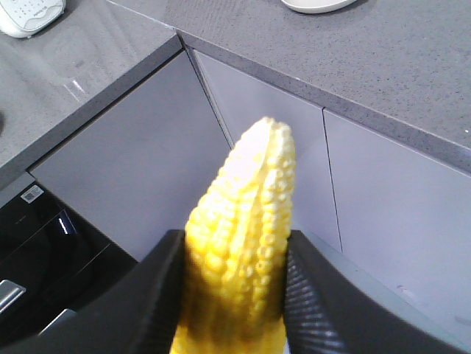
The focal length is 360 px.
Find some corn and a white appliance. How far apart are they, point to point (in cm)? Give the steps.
Corn: pixel (238, 228), depth ≈ 10.0 cm
White appliance: pixel (23, 18), depth ≈ 95.1 cm
Offset across the image ≈ 68.8 cm
Depth offset = 95.1 − 10.0 = 85.1 cm
Total distance = √(offset across the image² + depth offset²) = √(68.8² + 85.1²) = 109.4 cm
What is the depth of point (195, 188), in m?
1.195
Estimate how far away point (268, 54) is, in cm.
66.6
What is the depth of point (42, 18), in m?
0.976
